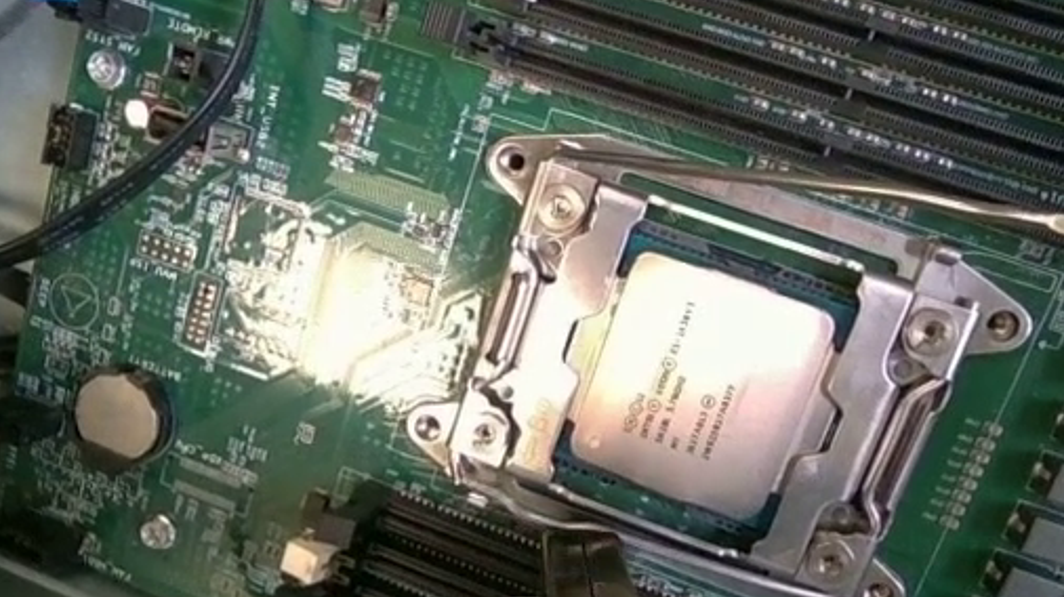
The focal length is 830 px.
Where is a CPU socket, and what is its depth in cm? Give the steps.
Position in the image: (720, 360)
Edges: (651, 558), (778, 191)
Size in the image = sqrt((778 - 651)^2 + (558 - 191)^2) = 388 px
Real size: about 7.4 cm
Depth = focal length * real size / size in the image = 830 * 7.4 / 388 = 15.8 cm
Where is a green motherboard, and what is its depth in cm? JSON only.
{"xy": [303, 278], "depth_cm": 17.1}
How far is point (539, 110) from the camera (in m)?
0.156
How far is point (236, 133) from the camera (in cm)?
16.8
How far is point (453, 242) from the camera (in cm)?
16.4
